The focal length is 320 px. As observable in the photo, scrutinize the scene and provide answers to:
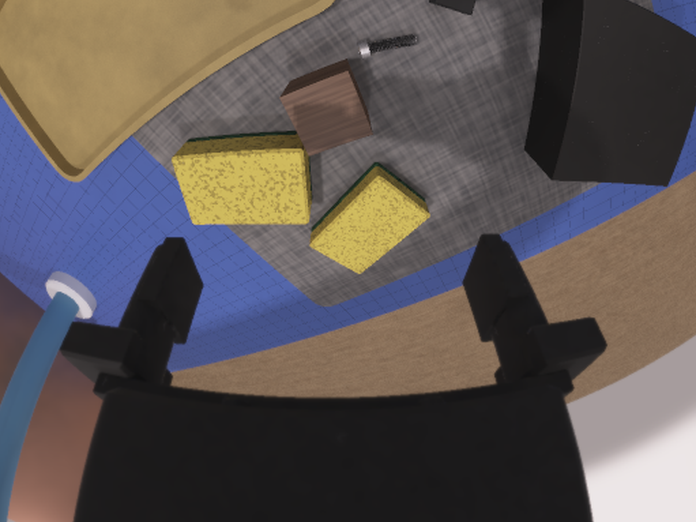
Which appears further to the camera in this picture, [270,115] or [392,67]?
[270,115]

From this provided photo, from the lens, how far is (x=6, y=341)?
31.8 centimetres

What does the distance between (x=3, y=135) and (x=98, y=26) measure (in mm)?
196

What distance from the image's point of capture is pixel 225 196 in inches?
8.40

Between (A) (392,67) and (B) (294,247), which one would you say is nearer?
(A) (392,67)

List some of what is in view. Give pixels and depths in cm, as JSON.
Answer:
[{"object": "sponge", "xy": [245, 179], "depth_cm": 20.4}, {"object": "tray", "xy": [140, 18], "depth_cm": 13.8}, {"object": "box", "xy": [610, 89], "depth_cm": 13.4}, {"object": "block", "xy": [327, 108], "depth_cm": 16.3}, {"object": "bolt", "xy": [384, 45], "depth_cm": 16.2}]

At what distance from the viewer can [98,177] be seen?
229 mm

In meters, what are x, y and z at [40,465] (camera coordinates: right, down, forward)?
(-0.517, 0.370, 0.286)

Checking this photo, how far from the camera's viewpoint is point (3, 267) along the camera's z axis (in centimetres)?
32.9

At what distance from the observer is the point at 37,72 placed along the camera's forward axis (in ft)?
0.468

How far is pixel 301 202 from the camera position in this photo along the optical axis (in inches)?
8.59

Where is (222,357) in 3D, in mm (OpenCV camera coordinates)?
(-194, 154, 463)

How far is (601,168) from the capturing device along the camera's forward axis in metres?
0.175

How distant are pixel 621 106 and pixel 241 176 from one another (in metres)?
0.266

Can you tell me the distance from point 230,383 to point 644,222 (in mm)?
2933

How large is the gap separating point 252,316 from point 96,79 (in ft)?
1.007

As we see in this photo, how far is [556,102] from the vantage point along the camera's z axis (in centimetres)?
16.1
